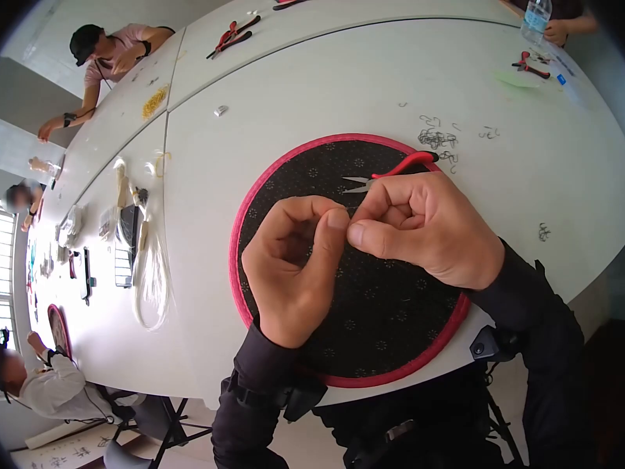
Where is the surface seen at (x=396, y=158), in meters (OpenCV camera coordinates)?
(0.102, -0.093, 0.267)

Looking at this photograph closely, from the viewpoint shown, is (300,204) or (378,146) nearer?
(300,204)

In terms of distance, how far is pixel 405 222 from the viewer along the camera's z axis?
6.29 inches

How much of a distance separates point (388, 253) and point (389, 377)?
0.168 m

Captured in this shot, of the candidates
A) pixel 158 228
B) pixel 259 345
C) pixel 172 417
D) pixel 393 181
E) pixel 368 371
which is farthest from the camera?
pixel 172 417

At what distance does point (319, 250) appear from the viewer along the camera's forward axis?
163 millimetres

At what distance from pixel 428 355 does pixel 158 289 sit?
40.5 centimetres

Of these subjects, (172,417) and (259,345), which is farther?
(172,417)

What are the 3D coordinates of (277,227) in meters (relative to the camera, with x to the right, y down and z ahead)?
(-0.024, -0.005, 0.163)

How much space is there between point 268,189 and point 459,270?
0.238 metres

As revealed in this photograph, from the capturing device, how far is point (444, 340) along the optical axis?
0.706 ft

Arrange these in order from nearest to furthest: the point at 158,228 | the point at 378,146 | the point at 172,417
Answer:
the point at 378,146, the point at 158,228, the point at 172,417

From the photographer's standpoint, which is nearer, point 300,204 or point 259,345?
point 300,204

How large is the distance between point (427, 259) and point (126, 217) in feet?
1.702

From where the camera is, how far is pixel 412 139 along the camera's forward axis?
279 millimetres

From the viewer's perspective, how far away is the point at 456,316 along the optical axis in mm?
216

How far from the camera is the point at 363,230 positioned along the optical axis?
157 mm

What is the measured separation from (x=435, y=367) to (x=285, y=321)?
18.5 centimetres

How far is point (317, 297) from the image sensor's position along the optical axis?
163 mm

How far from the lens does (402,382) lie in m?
0.219

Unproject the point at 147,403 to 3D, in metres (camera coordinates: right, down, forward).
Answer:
(-0.743, 0.743, 0.670)

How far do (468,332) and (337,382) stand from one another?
0.525ft

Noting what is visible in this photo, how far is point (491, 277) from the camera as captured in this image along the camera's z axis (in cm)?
13.1
